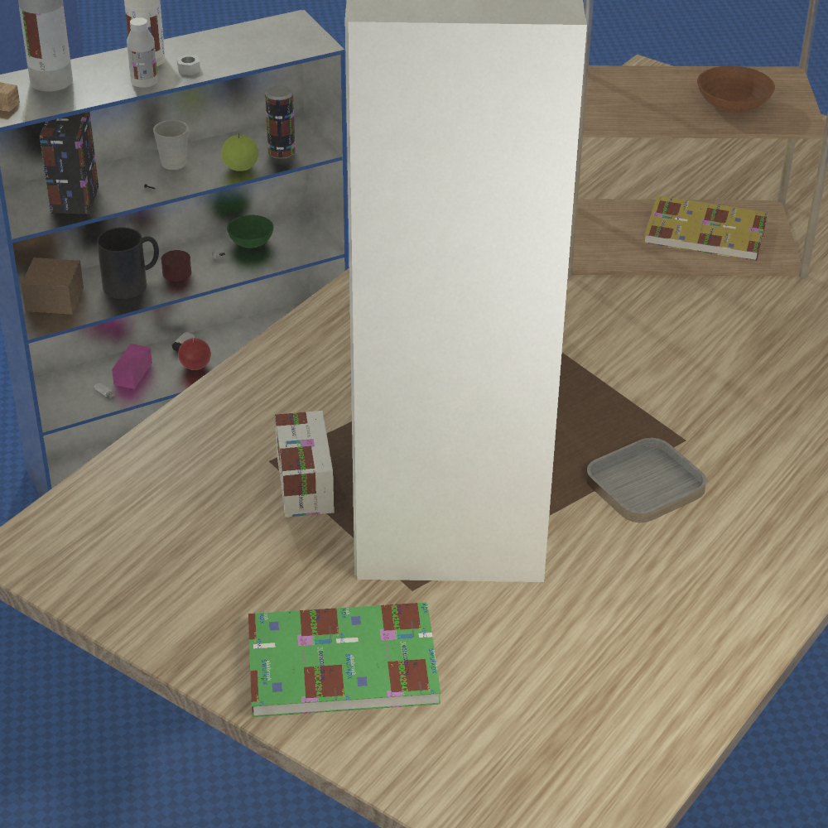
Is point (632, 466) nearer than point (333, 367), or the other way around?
point (632, 466)

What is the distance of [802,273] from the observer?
2696 mm

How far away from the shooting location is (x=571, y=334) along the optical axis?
2.582 m

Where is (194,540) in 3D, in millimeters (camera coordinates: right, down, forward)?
(-279, 160, 2232)

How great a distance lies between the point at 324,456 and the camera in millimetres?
2249

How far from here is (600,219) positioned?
9.229 feet

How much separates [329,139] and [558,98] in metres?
1.721

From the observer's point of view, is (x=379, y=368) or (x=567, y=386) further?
(x=567, y=386)

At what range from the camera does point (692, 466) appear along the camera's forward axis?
91.64 inches

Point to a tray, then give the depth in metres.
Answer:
[646,479], 2.326 metres

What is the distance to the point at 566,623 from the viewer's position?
83.57 inches

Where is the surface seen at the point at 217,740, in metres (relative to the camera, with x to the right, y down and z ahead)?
(-0.352, 0.584, 3.141)

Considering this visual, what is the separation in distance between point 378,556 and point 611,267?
30.15 inches

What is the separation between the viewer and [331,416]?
2.428m

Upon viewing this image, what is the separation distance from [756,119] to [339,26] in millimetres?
2927

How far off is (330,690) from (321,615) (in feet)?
0.397

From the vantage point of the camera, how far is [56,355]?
3.577m

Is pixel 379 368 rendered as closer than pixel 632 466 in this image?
Yes
